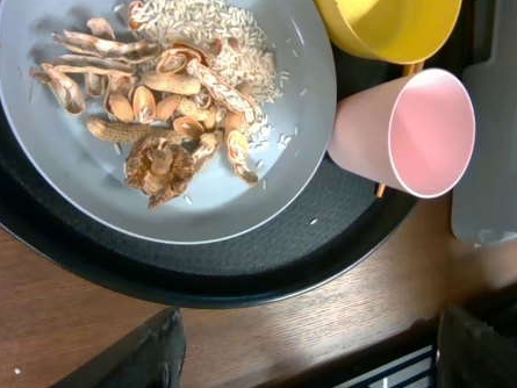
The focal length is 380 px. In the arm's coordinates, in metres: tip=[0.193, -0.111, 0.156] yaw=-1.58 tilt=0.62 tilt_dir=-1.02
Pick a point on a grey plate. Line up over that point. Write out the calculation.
Grey plate: pixel (77, 162)
Where the gripper would land: (177, 216)
Gap right in the image ≈ -0.050 m
Gap up in the image ≈ 0.035 m
Image right, in the arm's axes = (cos(yaw), sin(yaw)) = (cos(-1.58), sin(-1.58)) = (-0.009, -1.000)
Image up, in the arm's axes = (-sin(yaw), cos(yaw)) = (1.000, -0.009)
Move = gap right × image right + gap up × image up = -0.050 × (-0.009, -1.000) + 0.035 × (1.000, -0.009) = (0.035, 0.050) m
Goal = tip + move = (0.193, -0.111) + (0.035, 0.050) = (0.228, -0.061) m
Distance to move = √(0.035² + 0.050²) = 0.061 m
Lined up to begin with (within 0.02 m)? 0.061 ≥ 0.02, so no
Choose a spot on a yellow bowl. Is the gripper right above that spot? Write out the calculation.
Yellow bowl: pixel (389, 19)
Where the gripper would land: (177, 216)
Gap right in the image ≈ 0.167 m
Gap up in the image ≈ 0.143 m
Image right, in the arm's axes = (cos(yaw), sin(yaw)) = (cos(-1.58), sin(-1.58)) = (-0.009, -1.000)
Image up, in the arm's axes = (-sin(yaw), cos(yaw)) = (1.000, -0.009)
Move = gap right × image right + gap up × image up = 0.167 × (-0.009, -1.000) + 0.143 × (1.000, -0.009) = (0.141, -0.168) m
Goal = tip + move = (0.193, -0.111) + (0.141, -0.168) = (0.334, -0.279) m
Distance to move = √(0.141² + (-0.168)²) = 0.219 m
Lined up (within 0.02 m)? 0.219 ≥ 0.02, so no
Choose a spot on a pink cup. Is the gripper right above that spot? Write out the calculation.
Pink cup: pixel (402, 135)
Where the gripper would land: (177, 216)
Gap right in the image ≈ 0.163 m
Gap up in the image ≈ 0.051 m
Image right, in the arm's axes = (cos(yaw), sin(yaw)) = (cos(-1.58), sin(-1.58)) = (-0.009, -1.000)
Image up, in the arm's axes = (-sin(yaw), cos(yaw)) = (1.000, -0.009)
Move = gap right × image right + gap up × image up = 0.163 × (-0.009, -1.000) + 0.051 × (1.000, -0.009) = (0.050, -0.163) m
Goal = tip + move = (0.193, -0.111) + (0.050, -0.163) = (0.243, -0.274) m
Distance to move = √(0.050² + (-0.163)²) = 0.170 m
Lined up (within 0.02 m)? 0.170 ≥ 0.02, so no
